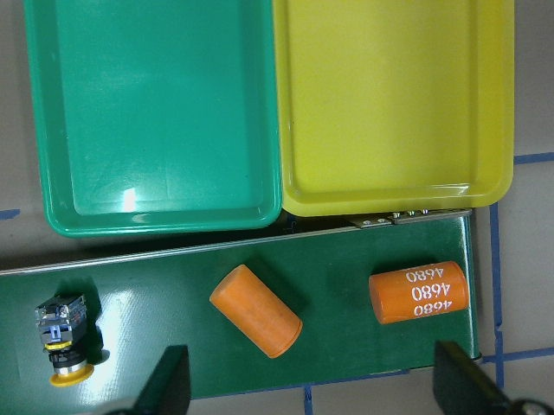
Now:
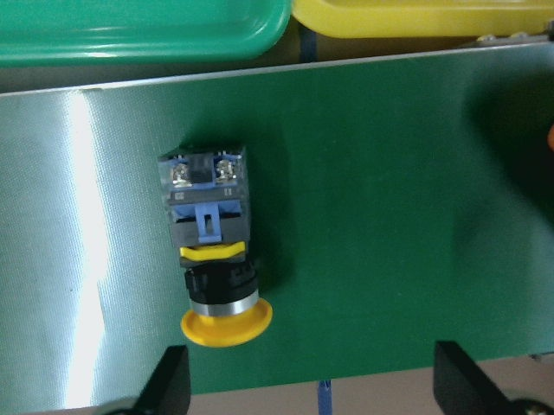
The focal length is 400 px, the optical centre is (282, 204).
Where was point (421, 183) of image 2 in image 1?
[342, 287]
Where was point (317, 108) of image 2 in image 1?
[293, 256]
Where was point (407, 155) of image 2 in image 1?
[334, 274]
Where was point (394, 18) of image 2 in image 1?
[328, 207]
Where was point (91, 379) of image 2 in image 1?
hidden
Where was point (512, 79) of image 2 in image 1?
[377, 240]
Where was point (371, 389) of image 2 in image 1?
[335, 401]
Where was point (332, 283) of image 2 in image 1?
[304, 335]
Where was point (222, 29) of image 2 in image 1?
[249, 213]
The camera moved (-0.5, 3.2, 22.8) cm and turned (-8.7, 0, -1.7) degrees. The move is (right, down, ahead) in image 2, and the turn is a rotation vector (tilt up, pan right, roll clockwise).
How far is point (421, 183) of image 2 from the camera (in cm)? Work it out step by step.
Same point in image 1: (342, 287)
Lens distortion: small
Without the rotation = (342, 287) rotated by (8.7, 0, 1.7) degrees = (339, 227)
Shift in x = 339 - 421 = -82 px
Pixels from centre = 339 - 282 = 57 px
Depth = (focal length * move right - pixels from centre * move ahead) / shift = (400 * (-0.5) - 57 * 22.8) / (-82) = (-200 - 1299.6) / (-82) = -1499.6 / (-82) = 18.3 cm
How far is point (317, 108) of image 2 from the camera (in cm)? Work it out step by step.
Same point in image 1: (293, 256)
Lens distortion: small
Without the rotation = (293, 256) rotated by (8.7, 0, 1.7) degrees = (292, 195)
Shift in y = 195 - 108 = 87 px
Pixels from centre = 195 - 204 = -9 px
Depth = (focal length * move down - pixels from centre * move ahead) / shift = (400 * 3.2 - (-9) * 22.8) / 87 = (1280 - (-205.2)) / 87 = 1485.2 / 87 = 17.1 cm
